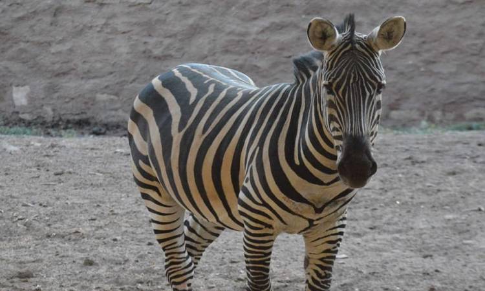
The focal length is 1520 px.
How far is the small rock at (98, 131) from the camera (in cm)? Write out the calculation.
Opposite edges: (91, 130), (106, 130)
Real size ~ 19.9 cm
Size in the image = 106 - 91 = 15 px
Distance = focal length * real size / size in the image = 1520 * 19.9 / 15 = 2016.5 cm
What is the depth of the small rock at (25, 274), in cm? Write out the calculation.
Opposite edges: (15, 275), (33, 273)
Real size ~ 12.4 cm
Size in the image = sqrt((33 - 15)**2 + (275 - 273)**2) = 18 px
Distance = focal length * real size / size in the image = 1520 * 12.4 / 18 = 1047.1 cm
